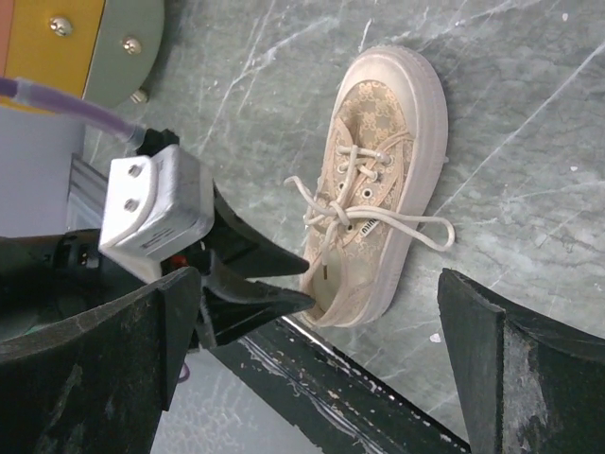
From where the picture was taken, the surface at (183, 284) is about 13.9cm away.
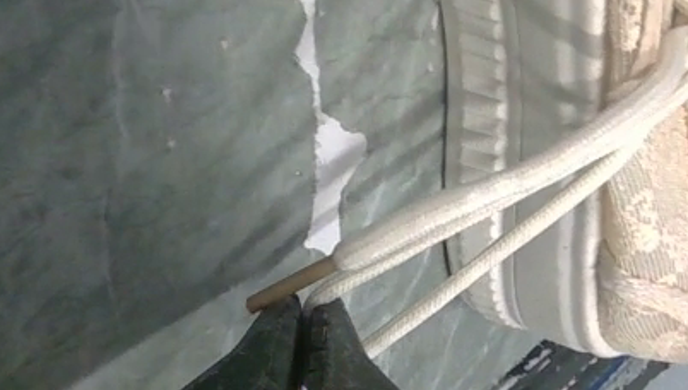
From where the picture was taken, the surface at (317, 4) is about 14.1cm away.
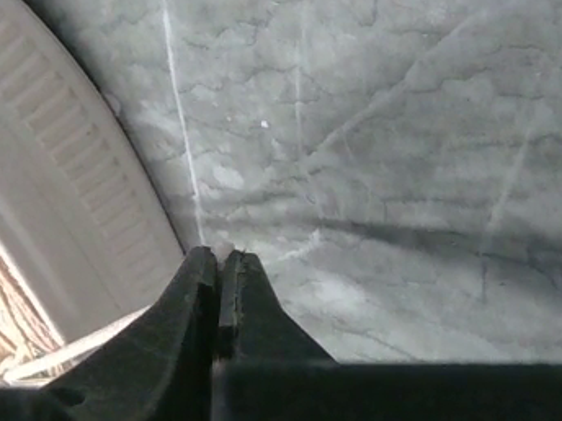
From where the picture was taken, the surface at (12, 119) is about 16.2cm away.
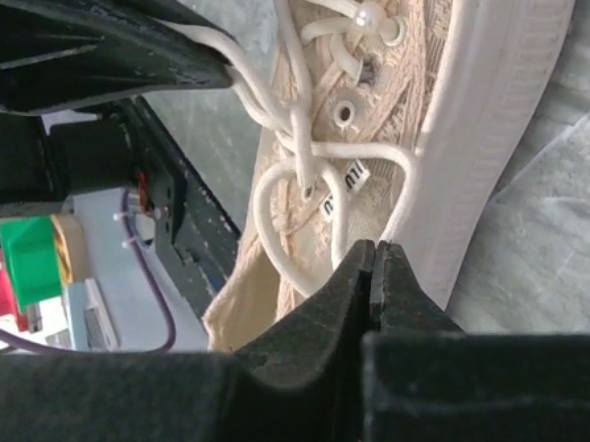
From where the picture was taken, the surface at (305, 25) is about 19.4cm away.
